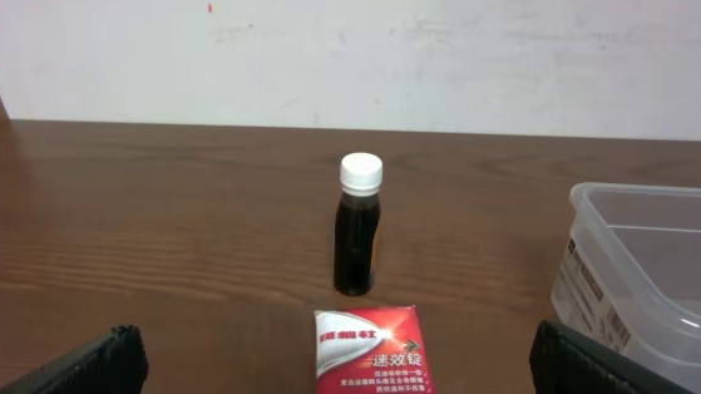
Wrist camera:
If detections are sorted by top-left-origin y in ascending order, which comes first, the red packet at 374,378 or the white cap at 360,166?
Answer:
the white cap
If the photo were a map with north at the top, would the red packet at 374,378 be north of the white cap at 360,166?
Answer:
no
